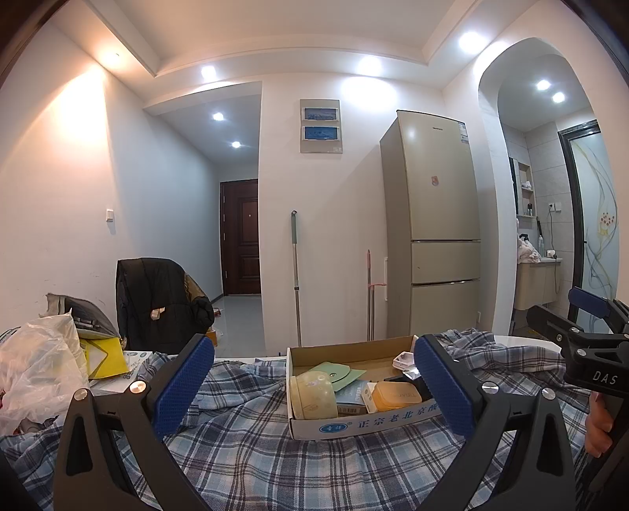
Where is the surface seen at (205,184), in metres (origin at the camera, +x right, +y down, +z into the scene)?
(-1.803, -1.340, 3.562)

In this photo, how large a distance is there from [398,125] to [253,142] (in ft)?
8.372

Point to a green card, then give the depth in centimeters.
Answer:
(336, 373), 34.1 centimeters

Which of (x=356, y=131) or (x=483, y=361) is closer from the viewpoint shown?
(x=483, y=361)

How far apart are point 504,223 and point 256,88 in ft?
7.626

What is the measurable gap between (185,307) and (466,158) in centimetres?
196.7

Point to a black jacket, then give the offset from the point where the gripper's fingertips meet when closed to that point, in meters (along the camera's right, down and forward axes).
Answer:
(157, 302), offset (-0.929, 0.186, 1.065)

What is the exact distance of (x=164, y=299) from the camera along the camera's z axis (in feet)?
3.981

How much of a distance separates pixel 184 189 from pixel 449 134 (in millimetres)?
3070

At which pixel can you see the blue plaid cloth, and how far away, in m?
(256, 451), 0.202 m

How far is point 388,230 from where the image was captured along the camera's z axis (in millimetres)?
1663

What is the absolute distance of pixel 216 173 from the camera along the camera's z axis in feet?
13.099

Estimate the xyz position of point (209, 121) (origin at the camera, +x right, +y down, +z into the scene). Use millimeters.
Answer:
(-1258, -1724, 2316)

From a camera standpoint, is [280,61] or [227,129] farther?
[227,129]

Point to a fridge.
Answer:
(432, 224)

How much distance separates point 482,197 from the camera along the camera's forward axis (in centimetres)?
146.7

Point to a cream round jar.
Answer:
(312,397)

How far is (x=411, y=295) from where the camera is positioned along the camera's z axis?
4.274 ft

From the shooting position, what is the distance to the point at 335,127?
1.656 meters

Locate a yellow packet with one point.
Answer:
[102,358]

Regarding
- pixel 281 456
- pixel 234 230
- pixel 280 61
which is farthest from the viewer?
pixel 234 230

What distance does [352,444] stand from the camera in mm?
215

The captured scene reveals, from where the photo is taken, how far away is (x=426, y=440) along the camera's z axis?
0.664ft
